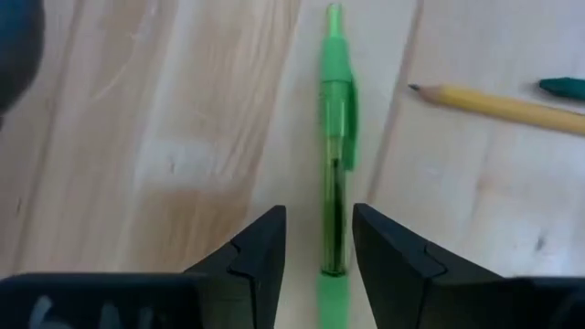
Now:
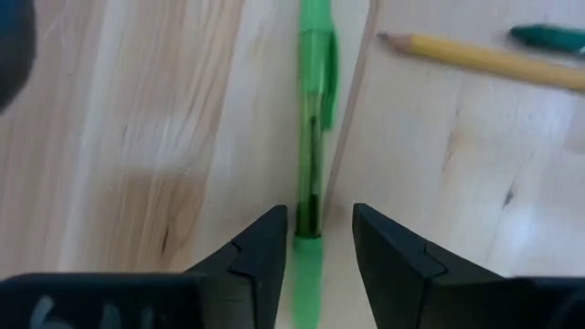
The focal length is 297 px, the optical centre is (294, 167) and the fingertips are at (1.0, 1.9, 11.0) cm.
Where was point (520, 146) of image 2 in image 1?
[551, 193]
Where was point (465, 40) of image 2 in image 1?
[494, 91]
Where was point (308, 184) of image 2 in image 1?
[333, 221]
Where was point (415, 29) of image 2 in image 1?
[444, 80]
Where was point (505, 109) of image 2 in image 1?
[534, 156]
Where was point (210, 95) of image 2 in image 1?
[253, 136]
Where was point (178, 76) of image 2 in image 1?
[224, 118]
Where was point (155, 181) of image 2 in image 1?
[201, 205]
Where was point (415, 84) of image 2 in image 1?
[445, 132]
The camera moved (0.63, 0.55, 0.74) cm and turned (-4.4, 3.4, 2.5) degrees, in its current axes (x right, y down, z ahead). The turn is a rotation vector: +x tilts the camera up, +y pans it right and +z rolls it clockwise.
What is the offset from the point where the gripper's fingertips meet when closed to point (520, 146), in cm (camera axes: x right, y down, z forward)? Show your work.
Match in image 1: (551, 193)
Lens distortion: small
With the camera's turn undone = (551, 193) rotated by (4.4, -3.4, -2.5) degrees = (521, 159)
Shift in y = 159 - 146 = 13 px
Pixels from centre = 159 - 167 = -8 px
Depth = (focal length * move down - pixels from centre * move ahead) / shift = (297 * 0.55 - (-8) * 0.74) / 13 = (163.35 - (-5.92)) / 13 = 169.27 / 13 = 13.0 cm
Right of the camera = (x - centre x) * depth / focal length = (520 - 294) * 13.0 / 297 = 9.9 cm
Down from the camera = (y - centre y) * depth / focal length = (146 - 167) * 13.0 / 297 = -0.9 cm
Offset = (right, down, depth) - fingertips = (9.9, -0.9, 13.0) - (1.0, 1.9, 11.0) = (8.9, -2.8, 2.0) cm
Between the fingers? no
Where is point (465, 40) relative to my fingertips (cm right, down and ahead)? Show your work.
Match in image 1: (494, 91)
Lens distortion: small
With the camera's turn undone = (494, 91) rotated by (4.4, -3.4, -2.5) degrees = (470, 61)
Shift in y = 61 - 40 = 21 px
Pixels from centre = 61 - 167 = -106 px
Depth = (focal length * move down - pixels from centre * move ahead) / shift = (297 * 0.55 - (-106) * 0.74) / 21 = (163.35 - (-78.44)) / 21 = 241.79 / 21 = 11.5 cm
Right of the camera = (x - centre x) * depth / focal length = (465 - 294) * 11.5 / 297 = 6.6 cm
Down from the camera = (y - centre y) * depth / focal length = (40 - 167) * 11.5 / 297 = -4.9 cm
Offset = (right, down, depth) - fingertips = (6.6, -4.9, 11.5) - (1.0, 1.9, 11.0) = (5.6, -6.8, 0.5) cm
Between the fingers? no
